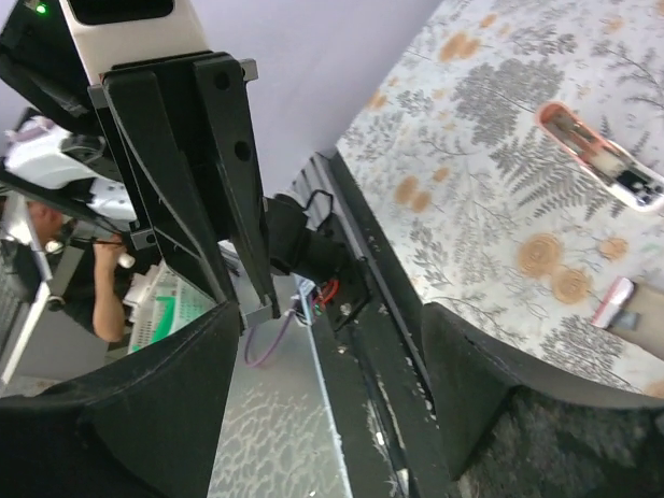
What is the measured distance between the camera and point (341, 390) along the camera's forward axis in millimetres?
472

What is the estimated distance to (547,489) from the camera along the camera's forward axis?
0.208ft

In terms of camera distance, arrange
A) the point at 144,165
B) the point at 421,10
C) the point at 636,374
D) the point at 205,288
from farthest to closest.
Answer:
the point at 421,10 > the point at 636,374 > the point at 205,288 > the point at 144,165

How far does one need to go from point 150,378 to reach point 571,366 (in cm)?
30.2

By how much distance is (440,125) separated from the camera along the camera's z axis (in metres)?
0.529

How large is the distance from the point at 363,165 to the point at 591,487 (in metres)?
0.614

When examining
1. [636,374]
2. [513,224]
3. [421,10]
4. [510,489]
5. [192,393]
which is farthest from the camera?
[421,10]

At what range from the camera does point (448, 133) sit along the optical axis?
510mm

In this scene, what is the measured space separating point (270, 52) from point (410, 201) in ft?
1.242

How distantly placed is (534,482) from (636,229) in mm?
299

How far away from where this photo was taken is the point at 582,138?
1.048ft

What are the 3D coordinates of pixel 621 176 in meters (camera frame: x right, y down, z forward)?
(0.218, -0.054, 0.314)

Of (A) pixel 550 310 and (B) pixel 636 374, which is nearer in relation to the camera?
(B) pixel 636 374

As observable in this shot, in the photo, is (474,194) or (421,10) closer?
(474,194)

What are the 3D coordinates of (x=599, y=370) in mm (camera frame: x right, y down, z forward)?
(180, 82, 278)

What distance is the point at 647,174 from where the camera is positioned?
0.985ft

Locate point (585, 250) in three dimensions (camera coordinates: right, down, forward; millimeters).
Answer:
(194, 1, 319)

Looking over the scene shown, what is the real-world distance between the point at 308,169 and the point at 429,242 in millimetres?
407

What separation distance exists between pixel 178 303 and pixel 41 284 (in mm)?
212

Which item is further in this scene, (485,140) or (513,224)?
(485,140)

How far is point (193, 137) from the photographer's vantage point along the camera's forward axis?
0.686 feet

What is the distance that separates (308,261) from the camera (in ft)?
1.775

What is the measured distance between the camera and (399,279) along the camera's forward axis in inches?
19.02
